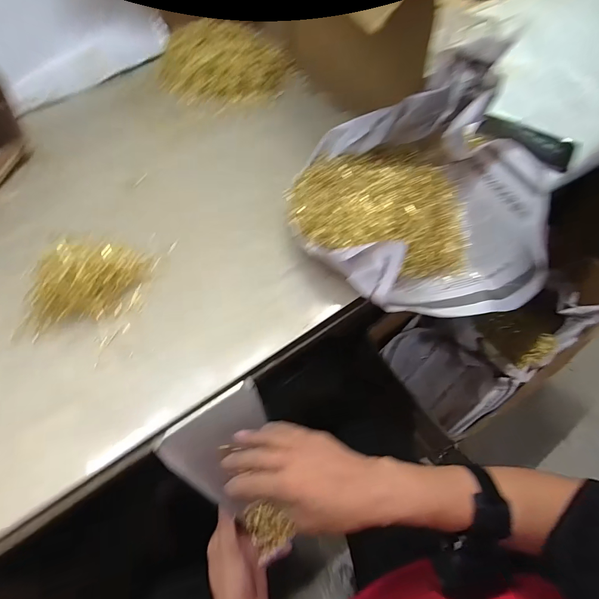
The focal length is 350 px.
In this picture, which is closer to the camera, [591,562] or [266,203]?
[591,562]

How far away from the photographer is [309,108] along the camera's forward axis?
0.660 meters

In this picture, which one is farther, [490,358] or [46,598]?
[490,358]

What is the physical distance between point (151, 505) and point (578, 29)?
1.250 meters

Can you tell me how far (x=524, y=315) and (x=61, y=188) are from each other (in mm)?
1285

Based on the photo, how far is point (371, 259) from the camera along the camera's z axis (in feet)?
1.301

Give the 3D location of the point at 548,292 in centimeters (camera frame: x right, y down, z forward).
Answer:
(74.8, -2.2, 105.2)

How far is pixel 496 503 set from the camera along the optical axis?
0.316m

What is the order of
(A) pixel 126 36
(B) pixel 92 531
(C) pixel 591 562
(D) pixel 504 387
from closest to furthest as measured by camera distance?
1. (C) pixel 591 562
2. (B) pixel 92 531
3. (A) pixel 126 36
4. (D) pixel 504 387

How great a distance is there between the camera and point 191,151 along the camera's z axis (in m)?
0.604

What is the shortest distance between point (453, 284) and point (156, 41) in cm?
81.9

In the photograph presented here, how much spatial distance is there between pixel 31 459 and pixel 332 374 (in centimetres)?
58.1

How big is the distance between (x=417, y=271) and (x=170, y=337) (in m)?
0.316

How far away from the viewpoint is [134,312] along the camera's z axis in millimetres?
439

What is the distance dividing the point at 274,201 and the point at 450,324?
2.199 ft

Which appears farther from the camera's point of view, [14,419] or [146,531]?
[146,531]

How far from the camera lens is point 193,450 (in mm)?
386

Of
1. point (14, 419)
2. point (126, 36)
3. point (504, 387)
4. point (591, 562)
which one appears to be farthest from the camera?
point (504, 387)

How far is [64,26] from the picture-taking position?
70.1 cm

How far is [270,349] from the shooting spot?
42.1 cm

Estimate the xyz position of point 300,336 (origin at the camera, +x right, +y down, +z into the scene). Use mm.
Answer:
(1, 44, 424)

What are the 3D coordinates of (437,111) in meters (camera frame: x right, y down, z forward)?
(0.192, -0.262, 0.487)

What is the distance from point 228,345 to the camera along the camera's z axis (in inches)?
16.91
